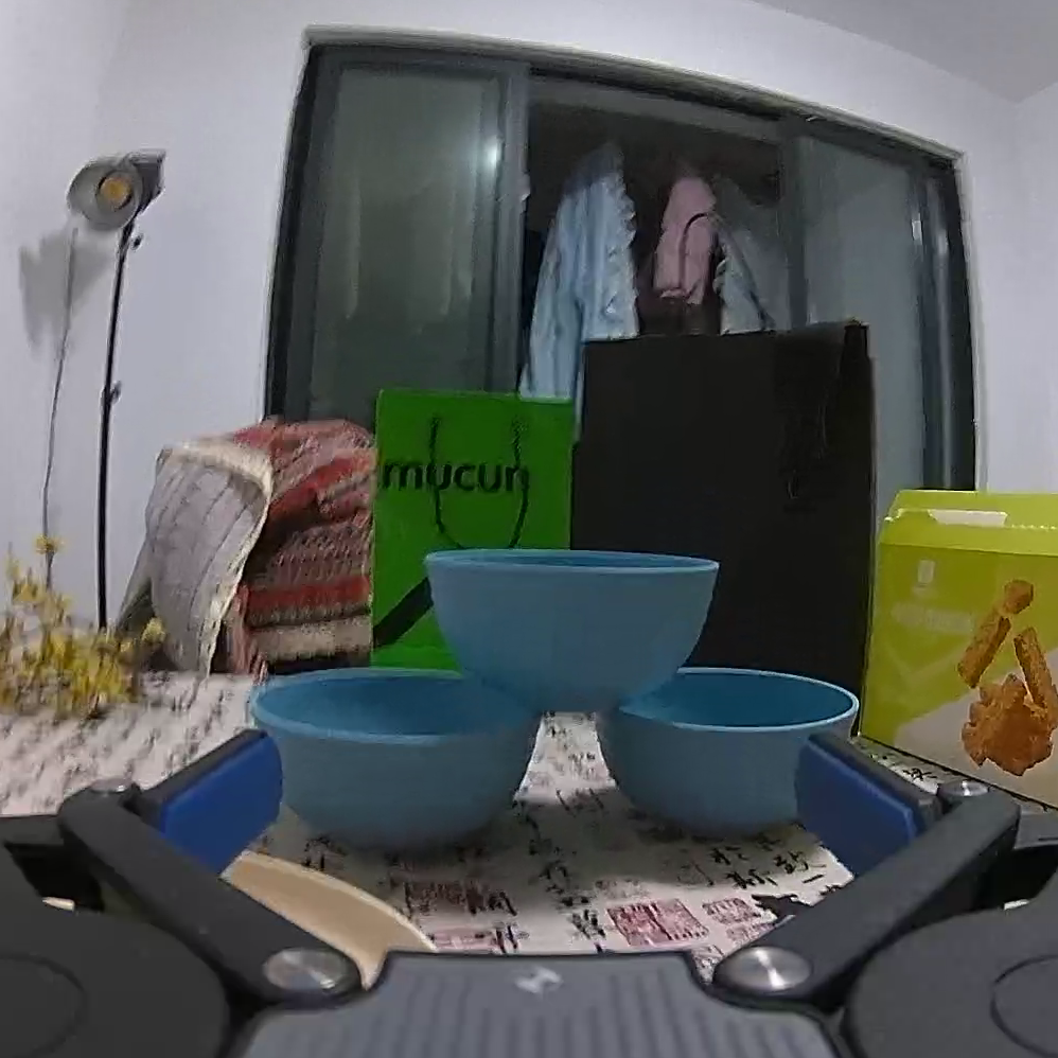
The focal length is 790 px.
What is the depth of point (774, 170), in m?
2.69
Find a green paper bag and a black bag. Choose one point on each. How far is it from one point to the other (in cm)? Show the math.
Green paper bag: at (476, 469), depth ≈ 67.4 cm
Black bag: at (729, 450), depth ≈ 63.6 cm
Gap in the image plane ≈ 21.1 cm
Depth gap = 67.4 - 63.6 = 3.8 cm
Distance = √(gap in the image plane² + depth gap²) = √(21.1² + 3.8²) = 21.4 cm
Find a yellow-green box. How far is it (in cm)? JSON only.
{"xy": [965, 559], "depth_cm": 49.2}
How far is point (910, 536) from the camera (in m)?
0.55
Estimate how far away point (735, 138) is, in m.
2.54
